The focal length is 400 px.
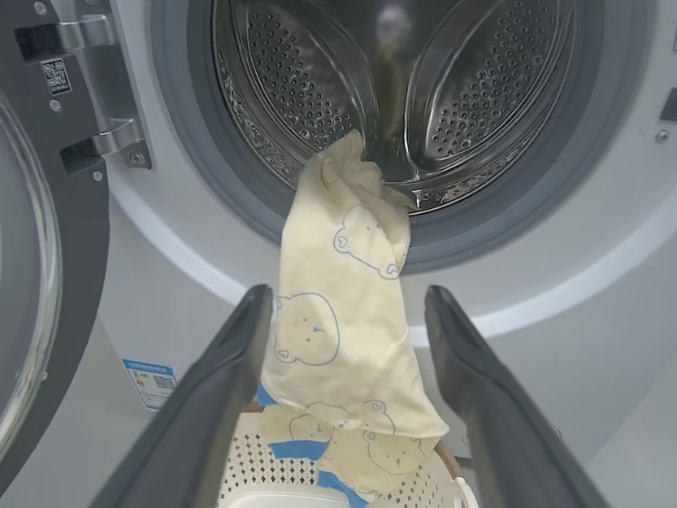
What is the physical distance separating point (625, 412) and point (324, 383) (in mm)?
324

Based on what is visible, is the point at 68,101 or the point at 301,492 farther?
the point at 301,492

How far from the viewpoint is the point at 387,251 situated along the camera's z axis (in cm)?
34.1

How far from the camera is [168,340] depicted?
0.442 metres

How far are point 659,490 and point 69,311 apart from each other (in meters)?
0.689

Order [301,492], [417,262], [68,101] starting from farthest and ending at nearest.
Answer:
[301,492]
[417,262]
[68,101]

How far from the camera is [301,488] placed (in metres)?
0.482

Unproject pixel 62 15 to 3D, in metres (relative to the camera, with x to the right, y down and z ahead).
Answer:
(-0.187, -0.161, 0.256)

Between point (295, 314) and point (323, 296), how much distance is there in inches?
1.11

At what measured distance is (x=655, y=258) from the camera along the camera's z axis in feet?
0.964

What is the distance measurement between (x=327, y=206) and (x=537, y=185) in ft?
0.553

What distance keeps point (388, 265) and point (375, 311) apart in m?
0.041

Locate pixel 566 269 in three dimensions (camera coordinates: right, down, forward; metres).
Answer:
(0.190, 0.013, 0.329)

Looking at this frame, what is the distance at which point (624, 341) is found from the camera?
350 millimetres

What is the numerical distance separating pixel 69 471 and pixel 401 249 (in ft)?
1.755

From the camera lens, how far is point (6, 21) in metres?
0.200

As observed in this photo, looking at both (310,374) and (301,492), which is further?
(301,492)

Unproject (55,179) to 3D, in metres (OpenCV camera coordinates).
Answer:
(-0.180, -0.048, 0.250)

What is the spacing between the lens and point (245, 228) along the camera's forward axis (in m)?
0.359

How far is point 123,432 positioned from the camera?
22.17 inches

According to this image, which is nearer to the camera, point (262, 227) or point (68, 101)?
point (68, 101)

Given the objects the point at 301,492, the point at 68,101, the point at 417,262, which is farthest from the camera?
the point at 301,492

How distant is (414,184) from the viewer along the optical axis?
390 mm
